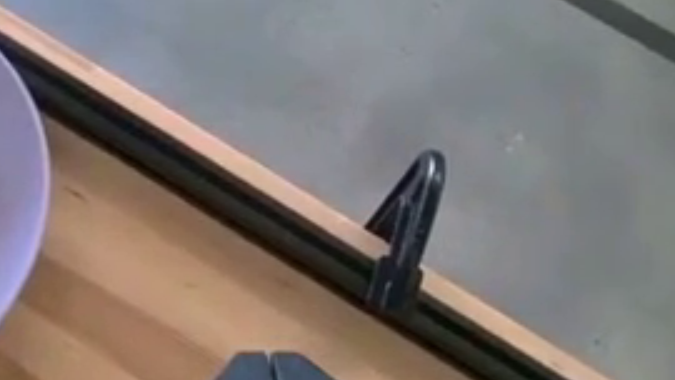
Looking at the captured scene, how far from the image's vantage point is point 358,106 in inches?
61.32

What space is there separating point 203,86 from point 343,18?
0.337m

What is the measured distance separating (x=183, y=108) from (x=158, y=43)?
5.99 inches

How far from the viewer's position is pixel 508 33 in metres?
1.756

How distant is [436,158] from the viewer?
46.5 centimetres

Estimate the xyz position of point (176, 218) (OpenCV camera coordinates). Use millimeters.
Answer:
(-89, 16, 439)

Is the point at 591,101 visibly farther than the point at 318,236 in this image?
Yes

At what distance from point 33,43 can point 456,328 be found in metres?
0.285

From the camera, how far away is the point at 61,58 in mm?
449

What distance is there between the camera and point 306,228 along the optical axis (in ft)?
1.467

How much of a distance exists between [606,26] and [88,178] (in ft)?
5.307

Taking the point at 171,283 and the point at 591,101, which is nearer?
the point at 171,283

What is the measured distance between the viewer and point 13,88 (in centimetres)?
40.6

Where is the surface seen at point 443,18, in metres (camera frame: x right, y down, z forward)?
(0.205, -0.343, 1.723)

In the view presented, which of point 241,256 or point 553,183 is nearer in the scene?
point 241,256

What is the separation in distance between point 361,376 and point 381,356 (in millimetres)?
17

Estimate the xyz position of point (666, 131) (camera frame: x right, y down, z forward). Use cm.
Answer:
(64.8, -11.3, 176.7)

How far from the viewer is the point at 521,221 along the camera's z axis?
1.548 meters

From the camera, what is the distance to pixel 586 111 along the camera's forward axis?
172.4 cm

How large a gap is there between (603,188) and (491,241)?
0.284m

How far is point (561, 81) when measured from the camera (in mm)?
1742
